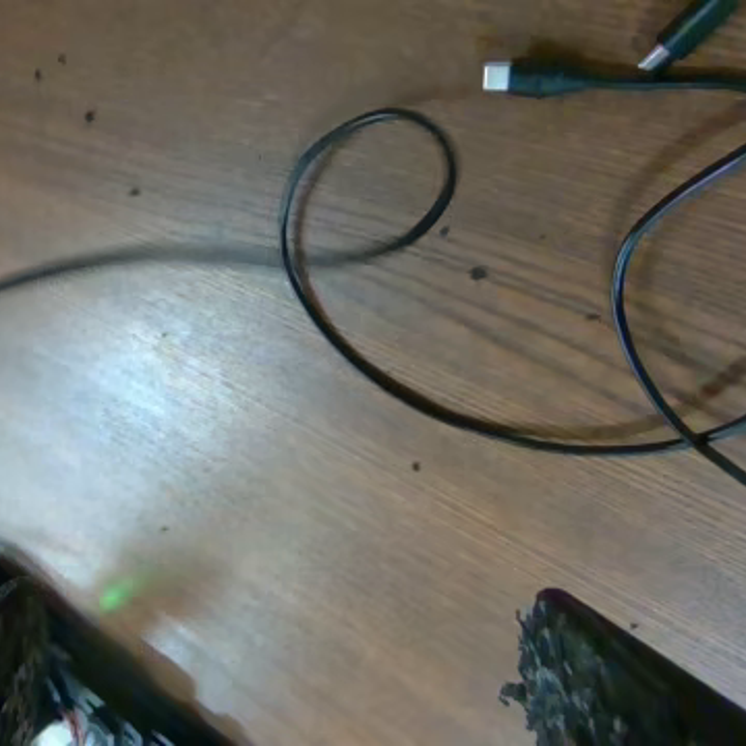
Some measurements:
Query: How far does the hand have to reach forward to get level with the small plug at (668, 50)?
(a) 7.6cm
(b) 12.7cm
(c) 4.5cm
Result: (b) 12.7cm
Query: In the wrist-mounted camera's picture, how far above or below the tool's aim does the small plug at (668, 50) appear?
(a) up 7.5cm
(b) down 7.5cm
Result: (a) up 7.5cm
Query: Right or left: which way to slide the gripper toward the small plug at (668, 50)?
(a) left
(b) right
Result: (b) right
